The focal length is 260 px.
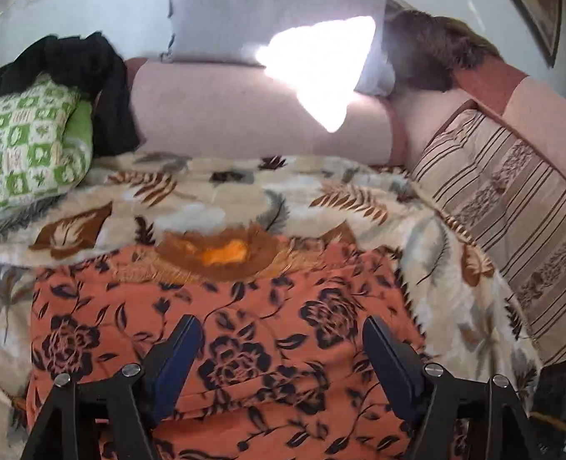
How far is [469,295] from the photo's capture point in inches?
15.67

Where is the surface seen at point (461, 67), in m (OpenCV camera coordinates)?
(0.582, -0.549, 0.561)

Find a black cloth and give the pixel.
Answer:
(84, 72)

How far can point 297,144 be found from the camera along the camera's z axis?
542 millimetres

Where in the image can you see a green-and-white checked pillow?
(8, 156)

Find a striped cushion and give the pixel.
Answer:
(521, 223)

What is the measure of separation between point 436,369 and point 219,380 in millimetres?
201

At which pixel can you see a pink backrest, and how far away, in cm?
(237, 114), 47.6 cm

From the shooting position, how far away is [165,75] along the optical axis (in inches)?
16.62

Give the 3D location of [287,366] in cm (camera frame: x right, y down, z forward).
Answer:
(0.5, 13.5, 23.0)

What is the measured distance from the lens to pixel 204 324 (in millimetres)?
249

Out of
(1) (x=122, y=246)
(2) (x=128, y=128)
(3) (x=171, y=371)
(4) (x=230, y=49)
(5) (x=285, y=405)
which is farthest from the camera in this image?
(4) (x=230, y=49)

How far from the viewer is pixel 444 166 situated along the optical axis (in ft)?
1.949

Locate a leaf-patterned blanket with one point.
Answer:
[205,210]

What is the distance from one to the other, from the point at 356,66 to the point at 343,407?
755mm

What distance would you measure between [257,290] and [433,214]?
1.730 feet

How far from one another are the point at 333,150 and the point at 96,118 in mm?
525

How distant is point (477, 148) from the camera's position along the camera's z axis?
0.540 m

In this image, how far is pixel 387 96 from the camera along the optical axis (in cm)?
72.9

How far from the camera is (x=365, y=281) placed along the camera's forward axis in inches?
13.44

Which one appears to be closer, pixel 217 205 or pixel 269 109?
pixel 217 205

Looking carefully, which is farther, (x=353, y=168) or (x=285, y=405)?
(x=353, y=168)
